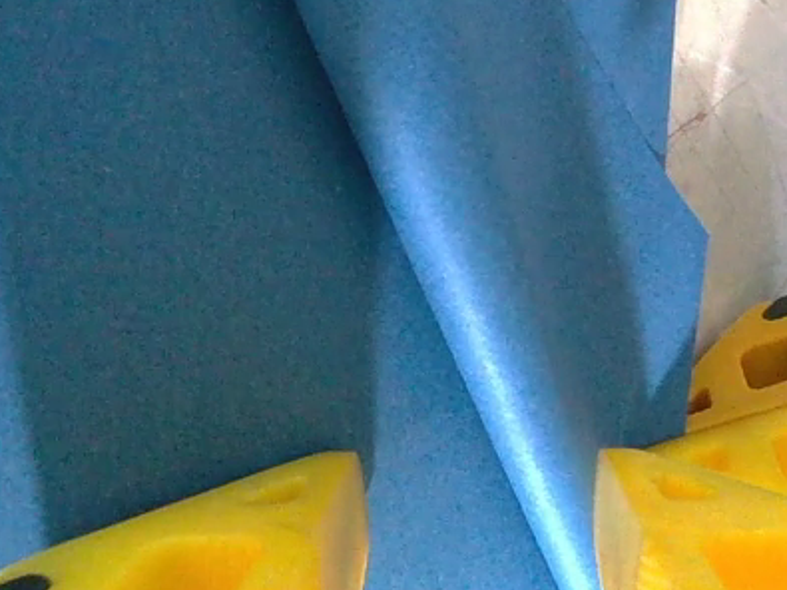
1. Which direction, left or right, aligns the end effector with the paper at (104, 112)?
left
